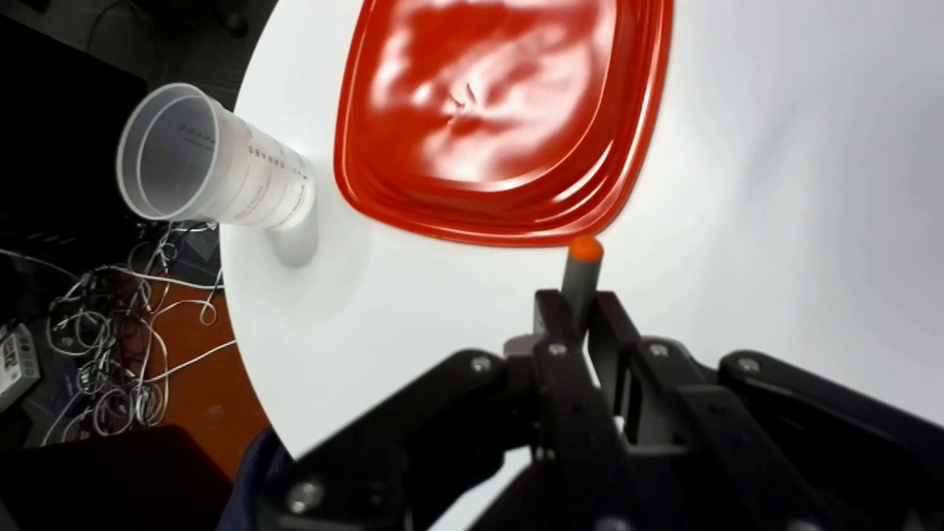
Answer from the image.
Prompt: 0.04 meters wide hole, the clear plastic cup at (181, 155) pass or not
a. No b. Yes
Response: a

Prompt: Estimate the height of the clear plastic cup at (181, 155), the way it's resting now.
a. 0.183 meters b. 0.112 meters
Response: b

